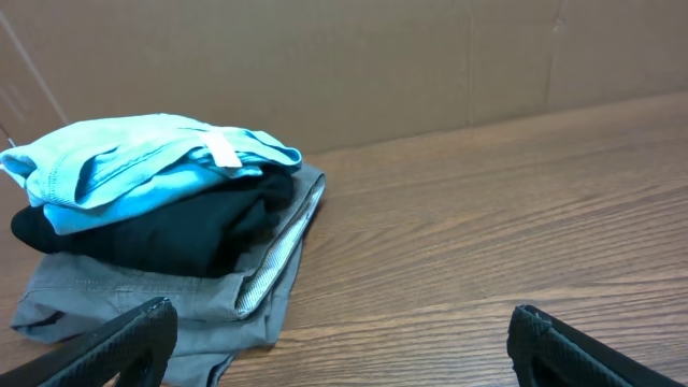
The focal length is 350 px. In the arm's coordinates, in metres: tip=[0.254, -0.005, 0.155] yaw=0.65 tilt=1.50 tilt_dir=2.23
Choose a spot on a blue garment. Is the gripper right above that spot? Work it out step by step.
Blue garment: at (111, 167)
Going straight down, the gripper lands: below the image
Offset right in the image: about -0.179 m
Offset up in the image: about 0.170 m
Image right, in the arm's axes = (cos(yaw), sin(yaw)) = (cos(0.65), sin(0.65)) = (0.796, 0.605)
Image up, in the arm's axes = (-sin(yaw), cos(yaw)) = (-0.605, 0.796)
Move = offset right * image right + offset up * image up = -0.179 * (0.796, 0.605) + 0.170 * (-0.605, 0.796) = (-0.245, 0.027) m
Goal = tip + move = (0.254, -0.005) + (-0.245, 0.027) = (0.009, 0.022) m
Length of the move = sqrt((-0.245)^2 + 0.027^2) = 0.246 m
Lined up (within 0.02 m)? 0.246 >= 0.02, so no
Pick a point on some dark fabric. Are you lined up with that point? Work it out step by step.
Dark fabric: at (185, 240)
Going straight down, the gripper lands: below the image
Offset right in the image: about -0.131 m
Offset up in the image: about 0.143 m
Image right, in the arm's axes = (cos(yaw), sin(yaw)) = (cos(0.65), sin(0.65)) = (0.796, 0.605)
Image up, in the arm's axes = (-sin(yaw), cos(yaw)) = (-0.605, 0.796)
Move = offset right * image right + offset up * image up = -0.131 * (0.796, 0.605) + 0.143 * (-0.605, 0.796) = (-0.191, 0.035) m
Goal = tip + move = (0.254, -0.005) + (-0.191, 0.035) = (0.063, 0.030) m
Length of the move = sqrt((-0.191)^2 + 0.035^2) = 0.194 m
Lined up (within 0.02 m)? 0.194 >= 0.02, so no
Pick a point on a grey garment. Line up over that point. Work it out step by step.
Grey garment: at (82, 290)
Going straight down, the gripper lands: below the image
Offset right in the image: about -0.236 m
Offset up in the image: about 0.143 m
Image right, in the arm's axes = (cos(yaw), sin(yaw)) = (cos(0.65), sin(0.65)) = (0.796, 0.605)
Image up, in the arm's axes = (-sin(yaw), cos(yaw)) = (-0.605, 0.796)
Move = offset right * image right + offset up * image up = -0.236 * (0.796, 0.605) + 0.143 * (-0.605, 0.796) = (-0.274, -0.029) m
Goal = tip + move = (0.254, -0.005) + (-0.274, -0.029) = (-0.020, -0.034) m
Length of the move = sqrt((-0.274)^2 + (-0.029)^2) = 0.276 m
Lined up to begin with (within 0.02 m)? 0.276 >= 0.02, so no
